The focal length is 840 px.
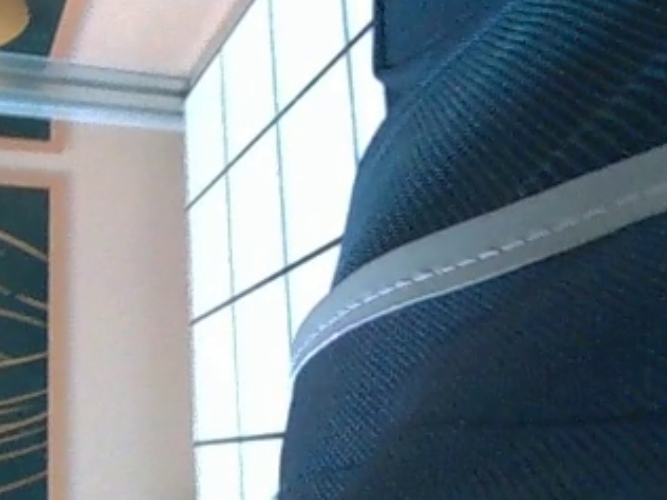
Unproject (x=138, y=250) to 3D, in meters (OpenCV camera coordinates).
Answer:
(-0.179, 0.000, 0.754)

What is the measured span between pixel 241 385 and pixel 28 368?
8.88 inches

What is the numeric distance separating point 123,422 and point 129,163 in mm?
241

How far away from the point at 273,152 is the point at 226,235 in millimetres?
101

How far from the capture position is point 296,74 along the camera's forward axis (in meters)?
0.514

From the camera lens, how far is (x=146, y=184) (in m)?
0.774

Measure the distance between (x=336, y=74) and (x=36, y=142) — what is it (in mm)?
388

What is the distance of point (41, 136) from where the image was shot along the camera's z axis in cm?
74.7

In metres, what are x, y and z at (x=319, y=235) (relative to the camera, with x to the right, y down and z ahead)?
(-0.008, -0.008, 0.477)

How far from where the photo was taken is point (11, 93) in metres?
0.724

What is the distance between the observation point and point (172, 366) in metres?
0.734

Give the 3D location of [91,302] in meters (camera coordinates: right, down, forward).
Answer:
(-0.215, 0.047, 0.726)

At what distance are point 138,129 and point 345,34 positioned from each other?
0.381 meters

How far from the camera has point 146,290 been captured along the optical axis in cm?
74.6

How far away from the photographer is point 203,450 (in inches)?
25.56

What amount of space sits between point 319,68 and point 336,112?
0.038 m

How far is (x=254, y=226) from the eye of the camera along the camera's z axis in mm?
572

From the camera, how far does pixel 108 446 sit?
27.48 inches
